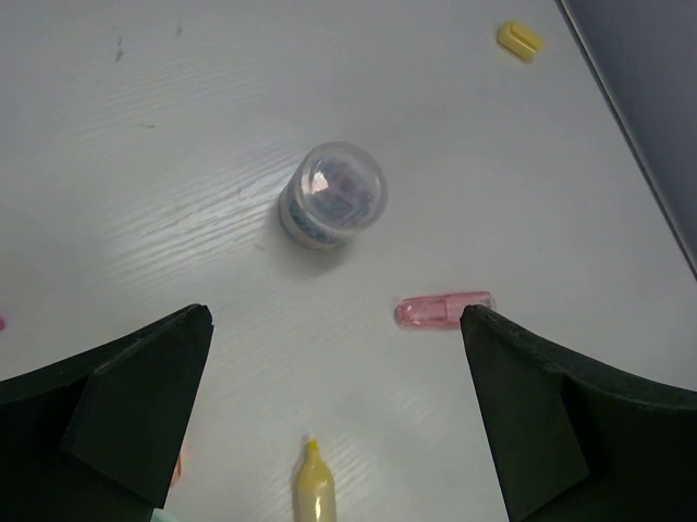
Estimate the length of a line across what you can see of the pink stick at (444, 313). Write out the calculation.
True size ≈ 2.8 cm
Edge pixels: (442, 293), (446, 329)
Apparent size = sqrt((446 - 442)^2 + (329 - 293)^2) = 36 px
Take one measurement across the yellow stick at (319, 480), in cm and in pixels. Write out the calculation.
True size ≈ 2.4 cm
Edge pixels: (295, 482), (333, 480)
Apparent size = sqrt((333 - 295)^2 + (482 - 480)^2) = 38 px
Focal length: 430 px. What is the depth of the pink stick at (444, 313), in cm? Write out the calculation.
Distance = focal length * true size / apparent size = 430 * 2.8 / 36 = 33.4 cm
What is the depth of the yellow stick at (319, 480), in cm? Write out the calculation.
Distance = focal length * true size / apparent size = 430 * 2.4 / 38 = 27.2 cm
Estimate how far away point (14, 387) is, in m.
0.08
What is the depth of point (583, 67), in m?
0.46
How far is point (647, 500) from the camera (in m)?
0.06
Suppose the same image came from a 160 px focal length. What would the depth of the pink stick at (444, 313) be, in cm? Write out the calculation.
Distance = focal length * true size / apparent size = 160 * 2.8 / 36 = 12.4 cm
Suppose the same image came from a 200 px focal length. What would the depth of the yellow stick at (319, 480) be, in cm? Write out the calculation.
Distance = focal length * true size / apparent size = 200 * 2.4 / 38 = 12.6 cm
